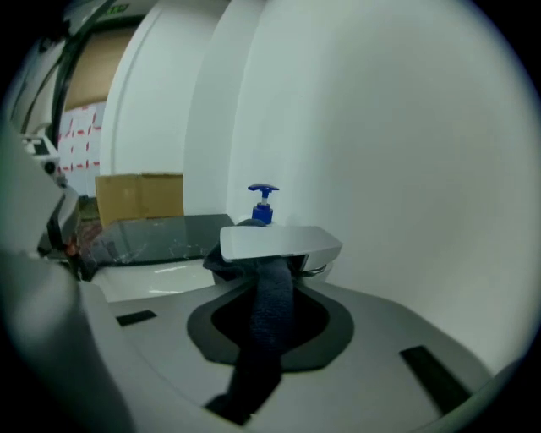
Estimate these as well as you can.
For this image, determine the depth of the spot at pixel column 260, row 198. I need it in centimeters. That's 32.5 centimetres.
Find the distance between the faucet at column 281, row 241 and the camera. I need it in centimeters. 10.8 centimetres.
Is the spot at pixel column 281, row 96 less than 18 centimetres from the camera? Nope
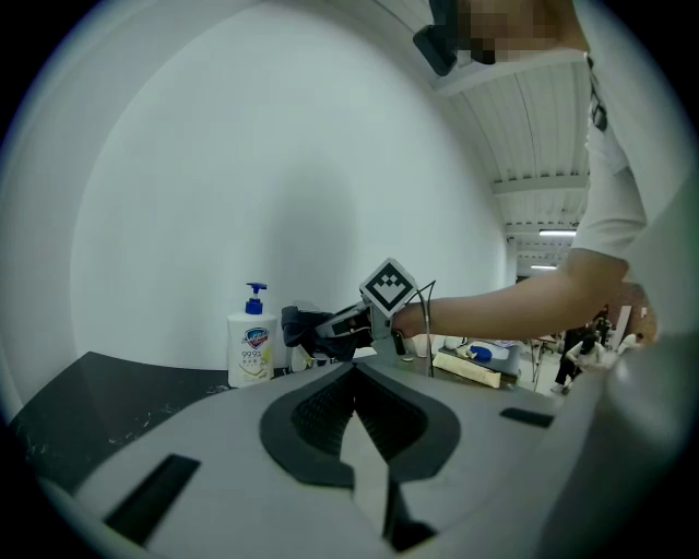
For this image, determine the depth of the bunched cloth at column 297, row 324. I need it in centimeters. That's 27.0 centimetres.
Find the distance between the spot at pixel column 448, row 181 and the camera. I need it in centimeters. 82.3 centimetres.
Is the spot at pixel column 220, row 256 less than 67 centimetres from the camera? Yep
